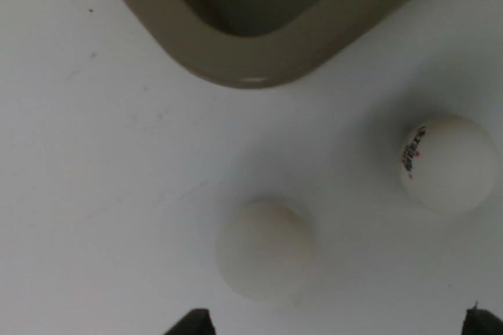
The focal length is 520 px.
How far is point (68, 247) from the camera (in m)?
0.236
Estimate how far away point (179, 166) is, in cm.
24.2
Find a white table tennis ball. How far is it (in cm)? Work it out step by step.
Pixel: (450, 164)
Edge pixels: (409, 137), (490, 192)
Size in the image = sqrt((490 - 409)^2 + (192 - 137)^2) = 98 px
Real size ≈ 3.9 cm
Depth = focal length * real size / size in the image = 520 * 3.9 / 98 = 20.7 cm
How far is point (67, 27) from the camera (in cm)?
25.6
